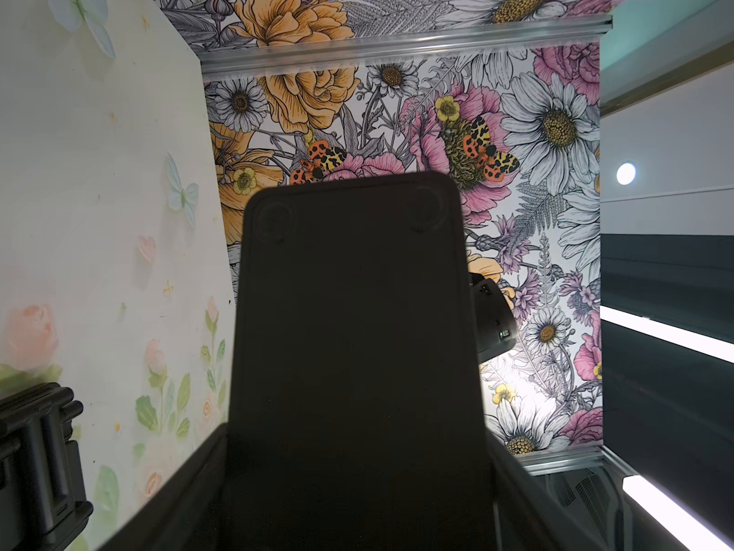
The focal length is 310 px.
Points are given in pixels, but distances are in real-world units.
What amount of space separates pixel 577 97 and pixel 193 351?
101.4 centimetres

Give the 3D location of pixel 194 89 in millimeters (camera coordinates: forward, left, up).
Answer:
(580, 337, 339)

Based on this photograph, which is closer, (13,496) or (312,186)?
(312,186)

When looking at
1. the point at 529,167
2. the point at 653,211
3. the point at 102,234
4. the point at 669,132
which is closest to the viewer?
the point at 102,234

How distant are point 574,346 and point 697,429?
7.349ft

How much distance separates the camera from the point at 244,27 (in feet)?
1.903

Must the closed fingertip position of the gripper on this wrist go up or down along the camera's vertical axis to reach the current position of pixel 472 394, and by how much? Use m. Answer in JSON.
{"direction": "up", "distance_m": 0.021}

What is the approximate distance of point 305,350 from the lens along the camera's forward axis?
0.266 ft

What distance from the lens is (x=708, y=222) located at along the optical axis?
1606 millimetres

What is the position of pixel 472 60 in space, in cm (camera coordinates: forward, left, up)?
(74.3, -25.4, 48.7)

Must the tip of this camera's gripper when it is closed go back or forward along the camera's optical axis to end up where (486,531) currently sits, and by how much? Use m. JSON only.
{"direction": "back", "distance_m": 0.022}

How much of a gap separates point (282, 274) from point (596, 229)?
995 millimetres

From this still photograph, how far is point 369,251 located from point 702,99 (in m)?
2.258

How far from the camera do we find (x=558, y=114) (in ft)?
2.586

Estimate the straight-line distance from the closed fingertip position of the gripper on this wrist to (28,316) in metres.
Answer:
0.295

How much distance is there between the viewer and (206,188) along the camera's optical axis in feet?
1.936

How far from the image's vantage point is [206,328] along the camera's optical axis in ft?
1.756

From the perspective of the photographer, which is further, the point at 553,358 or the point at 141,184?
the point at 553,358

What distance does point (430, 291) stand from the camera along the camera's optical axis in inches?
3.21

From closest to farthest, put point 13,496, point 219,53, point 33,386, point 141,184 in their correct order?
point 13,496, point 33,386, point 141,184, point 219,53

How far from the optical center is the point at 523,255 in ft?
2.717

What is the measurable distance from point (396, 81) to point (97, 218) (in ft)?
2.172

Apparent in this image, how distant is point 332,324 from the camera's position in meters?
0.082

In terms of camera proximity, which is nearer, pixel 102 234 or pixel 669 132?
pixel 102 234

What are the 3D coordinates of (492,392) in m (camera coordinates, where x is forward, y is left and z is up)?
(0.872, -0.341, -0.301)

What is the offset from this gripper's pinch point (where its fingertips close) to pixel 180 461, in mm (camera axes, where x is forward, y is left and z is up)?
(323, 252, -190)

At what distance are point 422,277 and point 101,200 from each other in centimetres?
38.8
